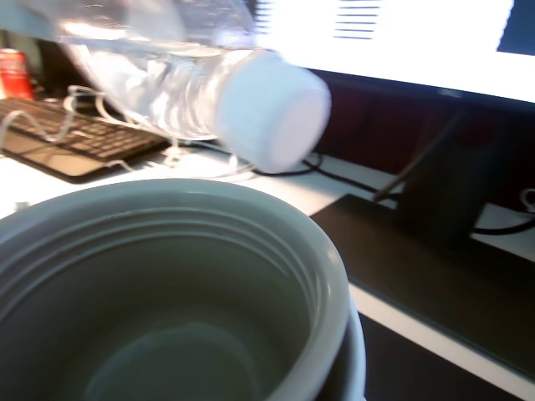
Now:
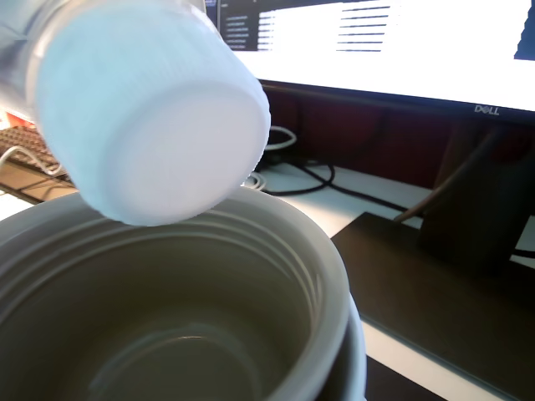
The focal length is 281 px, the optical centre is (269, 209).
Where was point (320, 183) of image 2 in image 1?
[308, 167]
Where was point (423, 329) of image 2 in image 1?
[390, 285]
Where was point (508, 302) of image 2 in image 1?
[466, 269]
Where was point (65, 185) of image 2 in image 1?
[65, 152]
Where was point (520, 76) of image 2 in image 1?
[480, 66]
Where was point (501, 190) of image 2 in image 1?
[465, 171]
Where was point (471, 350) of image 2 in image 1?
[429, 303]
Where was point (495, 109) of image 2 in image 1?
[459, 92]
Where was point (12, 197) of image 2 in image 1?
[12, 161]
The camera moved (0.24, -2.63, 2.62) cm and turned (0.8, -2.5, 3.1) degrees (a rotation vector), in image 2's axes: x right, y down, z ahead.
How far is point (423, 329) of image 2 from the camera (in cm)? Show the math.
Match in image 1: (390, 285)
Lens distortion: small
With the camera's turn undone = (390, 285) rotated by (-0.8, 2.5, -3.1) degrees = (409, 284)
Disparity in y = 284 - 329 = -45 px
Pixels from centre = 284 - 209 = 75 px
Depth = (focal length * move down - pixels from centre * move ahead) / disparity = (281 * (-2.63) - 75 * 2.62) / (-45) = (-739.03 - 196.5) / (-45) = -935.53 / (-45) = 20.8 cm
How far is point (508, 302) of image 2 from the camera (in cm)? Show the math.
Match in image 1: (466, 269)
Lens distortion: small
With the camera's turn undone = (466, 269) rotated by (-0.8, 2.5, -3.1) degrees = (489, 264)
Disparity in y = 264 - 302 = -38 px
Pixels from centre = 264 - 209 = 55 px
Depth = (focal length * move down - pixels from centre * move ahead) / disparity = (281 * (-2.63) - 55 * 2.62) / (-38) = (-739.03 - 144.1) / (-38) = -883.13 / (-38) = 23.2 cm
